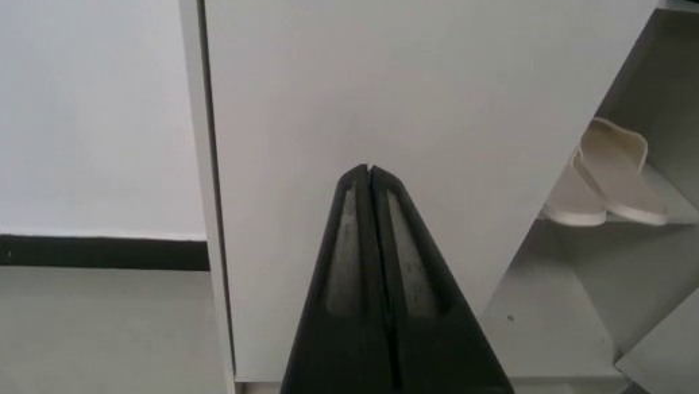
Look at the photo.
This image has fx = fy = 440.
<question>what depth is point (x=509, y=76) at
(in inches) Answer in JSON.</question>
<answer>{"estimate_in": 10.6}</answer>
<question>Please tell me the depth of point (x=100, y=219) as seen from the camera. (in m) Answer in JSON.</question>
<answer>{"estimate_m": 0.676}</answer>
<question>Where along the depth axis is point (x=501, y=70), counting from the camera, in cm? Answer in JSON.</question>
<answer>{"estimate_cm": 26.7}</answer>
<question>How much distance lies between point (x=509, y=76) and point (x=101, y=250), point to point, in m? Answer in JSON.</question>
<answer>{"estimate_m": 0.687}</answer>
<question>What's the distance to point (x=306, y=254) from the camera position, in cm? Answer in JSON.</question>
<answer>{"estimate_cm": 35.1}</answer>
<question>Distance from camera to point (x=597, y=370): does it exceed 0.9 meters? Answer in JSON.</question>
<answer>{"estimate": false}</answer>
